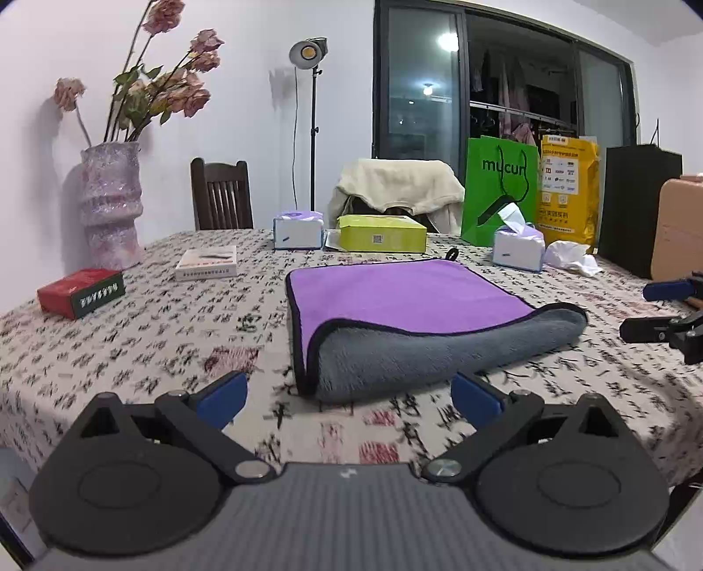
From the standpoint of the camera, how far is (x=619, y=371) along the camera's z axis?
0.225 metres

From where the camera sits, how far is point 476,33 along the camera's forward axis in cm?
218.2

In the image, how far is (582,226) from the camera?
0.684 m

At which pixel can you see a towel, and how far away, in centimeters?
[409, 303], 38.1 centimeters

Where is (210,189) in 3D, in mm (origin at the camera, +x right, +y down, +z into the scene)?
(-494, -368, 1051)

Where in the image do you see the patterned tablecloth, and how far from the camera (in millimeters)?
[145,334], 294 millimeters

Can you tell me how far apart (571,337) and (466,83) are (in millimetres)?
2337

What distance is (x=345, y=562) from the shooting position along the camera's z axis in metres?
0.036

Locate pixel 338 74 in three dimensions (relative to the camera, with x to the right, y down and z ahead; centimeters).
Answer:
(-7.1, -142.2, 180.3)

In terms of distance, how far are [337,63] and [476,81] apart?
191.2cm

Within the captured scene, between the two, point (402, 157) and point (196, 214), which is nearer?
point (196, 214)

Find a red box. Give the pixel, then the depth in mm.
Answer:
[81, 292], 318 mm

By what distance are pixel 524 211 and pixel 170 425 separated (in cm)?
85.0

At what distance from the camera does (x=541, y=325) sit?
11.12 inches

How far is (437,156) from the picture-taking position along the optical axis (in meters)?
2.175

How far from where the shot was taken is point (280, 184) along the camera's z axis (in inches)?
74.37

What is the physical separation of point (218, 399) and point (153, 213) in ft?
2.856

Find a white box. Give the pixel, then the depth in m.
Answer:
[208, 262], 0.472 m

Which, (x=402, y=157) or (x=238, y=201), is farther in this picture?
(x=402, y=157)

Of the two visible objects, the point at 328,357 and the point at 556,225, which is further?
the point at 556,225

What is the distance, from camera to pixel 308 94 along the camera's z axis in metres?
1.739

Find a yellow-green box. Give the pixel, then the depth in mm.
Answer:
(381,233), 638 mm
